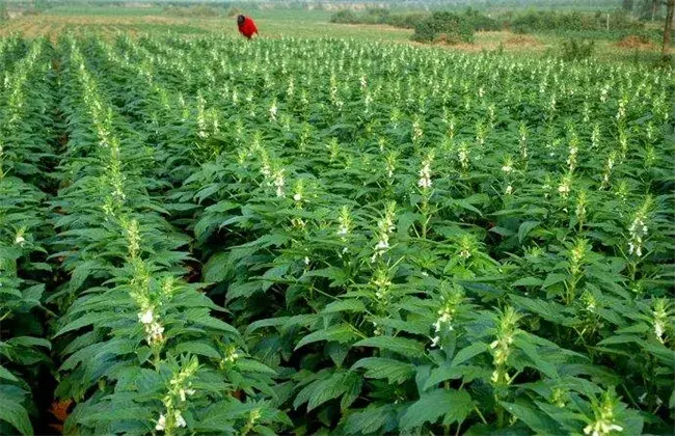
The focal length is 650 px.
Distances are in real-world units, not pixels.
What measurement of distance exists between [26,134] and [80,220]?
13.6 ft

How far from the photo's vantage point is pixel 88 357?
4.03 meters

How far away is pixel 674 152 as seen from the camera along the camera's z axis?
8258 millimetres

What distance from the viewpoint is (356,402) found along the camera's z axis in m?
4.20

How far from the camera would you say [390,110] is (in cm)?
1088

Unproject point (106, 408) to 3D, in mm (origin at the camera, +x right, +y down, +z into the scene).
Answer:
(-1283, 1058, 3619)

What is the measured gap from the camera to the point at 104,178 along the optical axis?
19.8 feet

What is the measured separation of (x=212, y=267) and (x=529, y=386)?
3.61 meters

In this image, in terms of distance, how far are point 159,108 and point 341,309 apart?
8130mm

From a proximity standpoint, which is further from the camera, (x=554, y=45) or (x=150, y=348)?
(x=554, y=45)

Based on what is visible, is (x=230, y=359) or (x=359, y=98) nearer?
(x=230, y=359)

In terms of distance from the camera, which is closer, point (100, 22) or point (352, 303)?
point (352, 303)

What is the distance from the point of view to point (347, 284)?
164 inches

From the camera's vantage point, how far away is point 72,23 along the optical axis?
5525 cm

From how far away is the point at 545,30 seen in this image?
180ft

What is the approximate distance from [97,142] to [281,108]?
4341 millimetres

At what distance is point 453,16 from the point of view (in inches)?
1796

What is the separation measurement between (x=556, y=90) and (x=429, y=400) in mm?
12796

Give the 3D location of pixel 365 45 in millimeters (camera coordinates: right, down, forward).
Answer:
(1333, -8376, 31578)

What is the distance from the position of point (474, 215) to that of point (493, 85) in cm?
1004

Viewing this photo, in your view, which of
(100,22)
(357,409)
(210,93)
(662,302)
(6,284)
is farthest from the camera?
(100,22)

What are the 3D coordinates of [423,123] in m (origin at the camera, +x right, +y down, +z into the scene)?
(1.22, -1.35, 9.26)

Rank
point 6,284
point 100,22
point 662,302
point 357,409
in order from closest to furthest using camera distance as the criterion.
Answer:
point 662,302 < point 357,409 < point 6,284 < point 100,22
